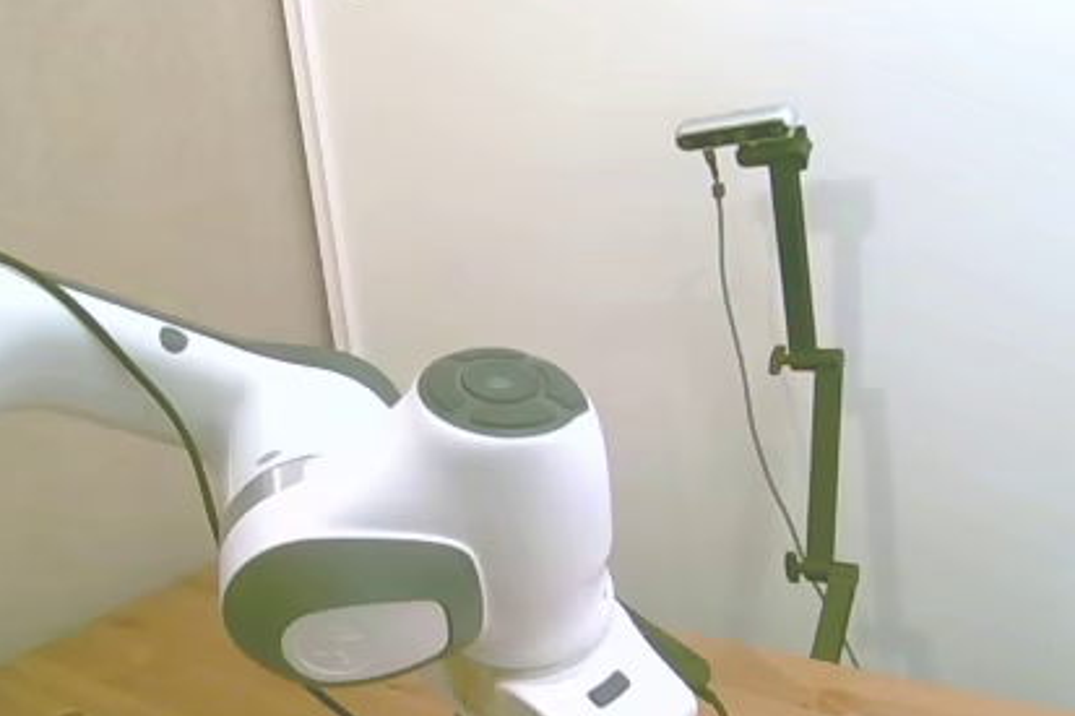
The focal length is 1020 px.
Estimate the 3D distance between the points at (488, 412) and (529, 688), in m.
0.144
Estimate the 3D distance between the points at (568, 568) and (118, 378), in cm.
22.2
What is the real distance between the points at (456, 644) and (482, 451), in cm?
8.9
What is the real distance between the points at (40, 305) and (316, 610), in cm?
17.3
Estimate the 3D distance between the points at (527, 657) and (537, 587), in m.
0.045
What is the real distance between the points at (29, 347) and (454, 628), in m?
0.214
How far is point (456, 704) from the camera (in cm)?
58.9
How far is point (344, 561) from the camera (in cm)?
40.8
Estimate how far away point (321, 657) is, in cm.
42.6
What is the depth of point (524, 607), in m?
0.444
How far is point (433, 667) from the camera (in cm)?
59.3
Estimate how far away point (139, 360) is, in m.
0.469
